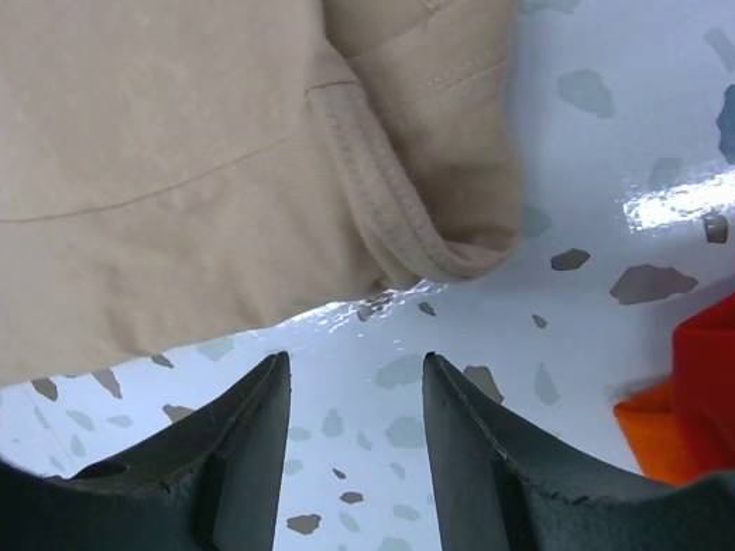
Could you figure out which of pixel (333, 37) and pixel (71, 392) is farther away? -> pixel (71, 392)
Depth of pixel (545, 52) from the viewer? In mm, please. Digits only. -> 141
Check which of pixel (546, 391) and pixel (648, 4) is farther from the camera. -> pixel (546, 391)
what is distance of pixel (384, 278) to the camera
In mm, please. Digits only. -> 164
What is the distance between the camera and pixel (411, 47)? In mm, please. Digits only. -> 142
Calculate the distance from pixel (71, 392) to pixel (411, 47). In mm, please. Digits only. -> 213
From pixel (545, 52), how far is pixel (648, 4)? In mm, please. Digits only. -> 24
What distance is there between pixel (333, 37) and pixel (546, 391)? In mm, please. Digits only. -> 124
